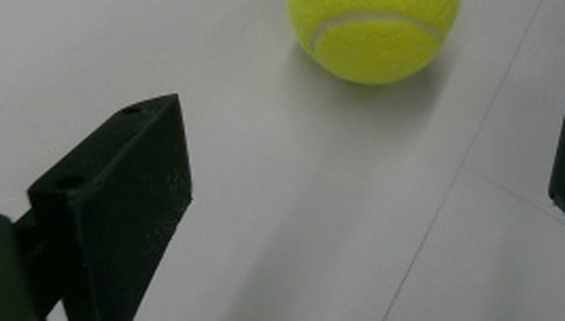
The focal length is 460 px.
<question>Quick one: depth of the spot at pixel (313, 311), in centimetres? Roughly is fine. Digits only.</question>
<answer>16</answer>
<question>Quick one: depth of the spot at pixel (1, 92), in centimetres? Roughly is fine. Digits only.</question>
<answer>19</answer>
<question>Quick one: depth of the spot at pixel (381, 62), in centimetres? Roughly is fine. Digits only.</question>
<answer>16</answer>
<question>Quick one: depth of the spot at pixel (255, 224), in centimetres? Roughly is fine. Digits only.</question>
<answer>17</answer>
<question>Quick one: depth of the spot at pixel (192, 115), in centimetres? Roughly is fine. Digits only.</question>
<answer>19</answer>
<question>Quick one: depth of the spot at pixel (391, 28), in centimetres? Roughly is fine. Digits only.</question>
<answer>15</answer>
